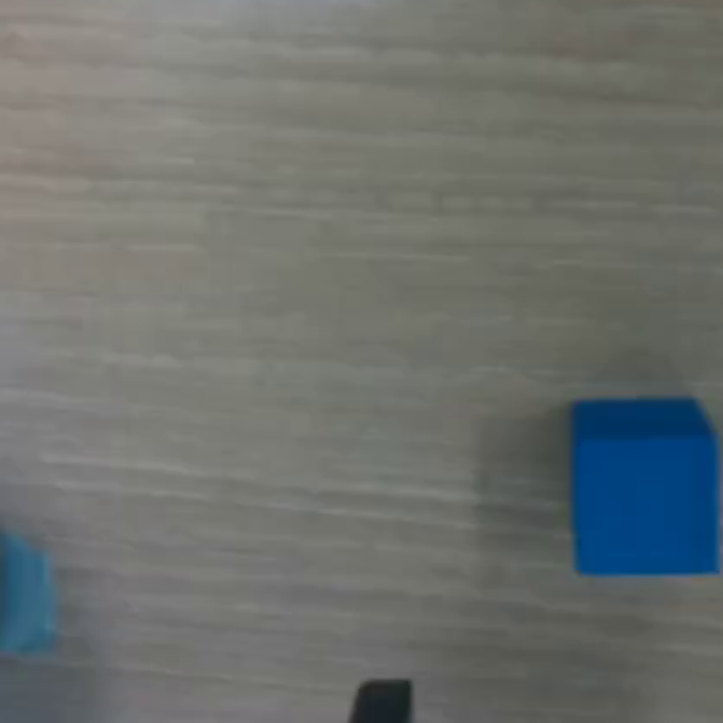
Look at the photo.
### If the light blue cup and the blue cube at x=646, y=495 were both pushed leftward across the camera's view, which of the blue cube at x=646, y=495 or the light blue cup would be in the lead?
the light blue cup

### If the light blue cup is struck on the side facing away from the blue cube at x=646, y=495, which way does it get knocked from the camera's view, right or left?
right

